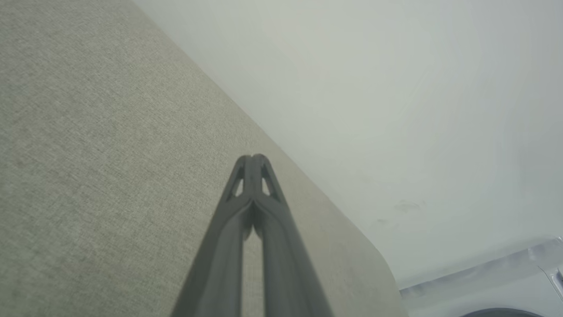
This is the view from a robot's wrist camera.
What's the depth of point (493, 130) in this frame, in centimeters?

72.2 centimeters.

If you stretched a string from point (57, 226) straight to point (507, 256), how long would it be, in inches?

Best guess: 56.6 inches.

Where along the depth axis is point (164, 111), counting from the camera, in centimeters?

Approximately 26.5 centimeters.

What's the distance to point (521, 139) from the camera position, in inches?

Estimated at 29.1 inches.

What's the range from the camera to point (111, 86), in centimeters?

Close to 22.2 centimeters.

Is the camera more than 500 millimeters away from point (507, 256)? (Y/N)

Y

